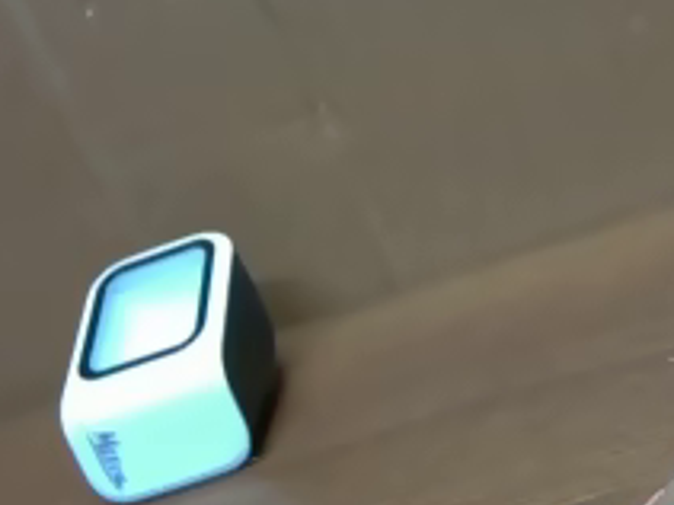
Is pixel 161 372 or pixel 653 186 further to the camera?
pixel 653 186

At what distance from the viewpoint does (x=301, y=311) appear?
694 millimetres

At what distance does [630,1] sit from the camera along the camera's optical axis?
56.2 cm

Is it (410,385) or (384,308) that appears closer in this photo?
(410,385)

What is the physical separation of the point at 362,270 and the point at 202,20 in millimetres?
177

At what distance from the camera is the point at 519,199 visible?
628 mm

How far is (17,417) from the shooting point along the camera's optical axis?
0.753 meters

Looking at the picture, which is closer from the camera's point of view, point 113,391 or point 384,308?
point 113,391

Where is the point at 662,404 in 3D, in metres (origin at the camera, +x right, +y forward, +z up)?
(0.139, 0.428, -0.066)

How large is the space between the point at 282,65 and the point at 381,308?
157mm

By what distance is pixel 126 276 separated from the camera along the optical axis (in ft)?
2.018

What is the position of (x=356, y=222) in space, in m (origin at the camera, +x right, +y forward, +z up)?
(0.015, 0.659, 0.019)

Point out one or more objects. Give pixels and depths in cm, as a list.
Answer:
- scanner (164, 362): 54.8 cm

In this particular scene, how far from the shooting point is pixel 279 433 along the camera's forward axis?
1.856 ft

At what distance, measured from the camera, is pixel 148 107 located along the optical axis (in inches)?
25.81

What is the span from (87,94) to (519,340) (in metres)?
0.302

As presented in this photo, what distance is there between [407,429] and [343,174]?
0.635ft

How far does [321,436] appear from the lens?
542 mm
